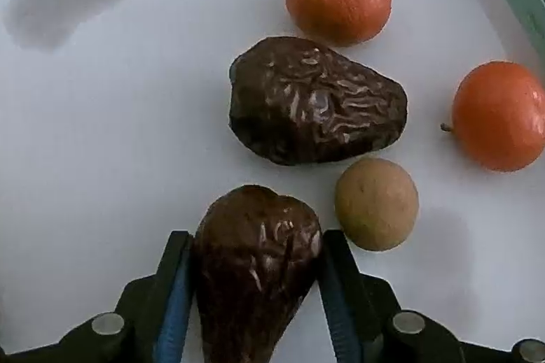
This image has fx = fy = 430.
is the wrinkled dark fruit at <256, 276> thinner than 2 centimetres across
no
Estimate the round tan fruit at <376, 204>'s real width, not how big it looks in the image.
2.4 centimetres
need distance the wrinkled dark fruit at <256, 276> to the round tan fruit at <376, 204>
3.8 centimetres
